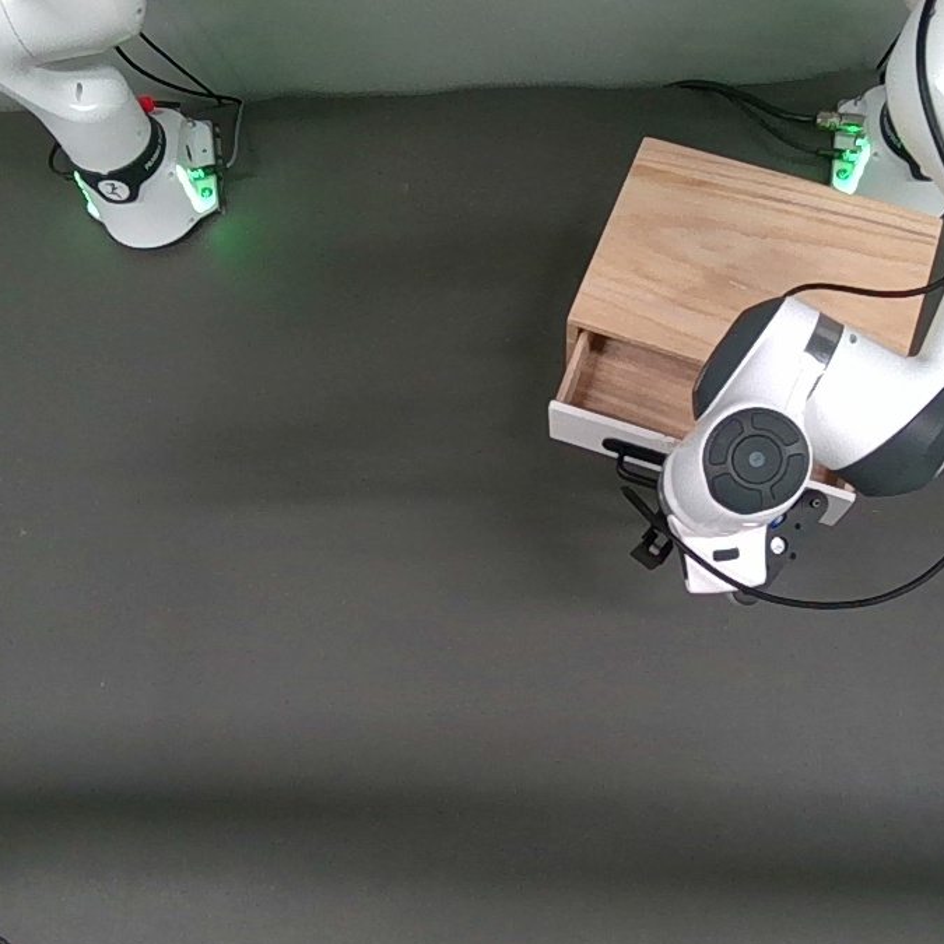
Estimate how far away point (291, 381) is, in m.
1.189
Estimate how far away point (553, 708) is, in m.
1.028
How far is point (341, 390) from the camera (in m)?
1.180
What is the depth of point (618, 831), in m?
0.980
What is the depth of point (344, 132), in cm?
132.2
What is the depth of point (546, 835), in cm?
98.3
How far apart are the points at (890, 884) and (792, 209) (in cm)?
72.3
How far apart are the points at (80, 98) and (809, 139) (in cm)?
93.9
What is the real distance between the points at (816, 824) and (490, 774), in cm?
35.2
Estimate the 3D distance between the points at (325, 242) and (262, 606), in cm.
51.5
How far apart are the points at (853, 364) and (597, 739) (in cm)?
54.7
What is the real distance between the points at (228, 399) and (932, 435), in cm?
86.2
